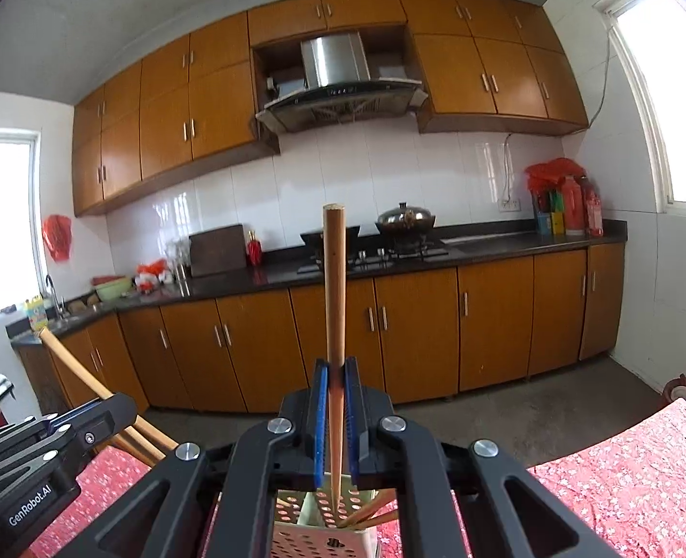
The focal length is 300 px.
what is the distance from camera to point (236, 170) minus the distance to the single perforated metal holder at (325, 541) Estimated 1.56 meters.
Which one is deeper in the image, point (311, 337) or point (285, 467)? Farther: point (311, 337)
What distance separates point (388, 339) from the camera? I'd say 1.30 meters.
How far does point (336, 74) lie from the point of view of this shot? Somewhere near 1.31 meters.
need distance point (236, 170) to the single perforated metal holder at (325, 541) approx 1.93 meters
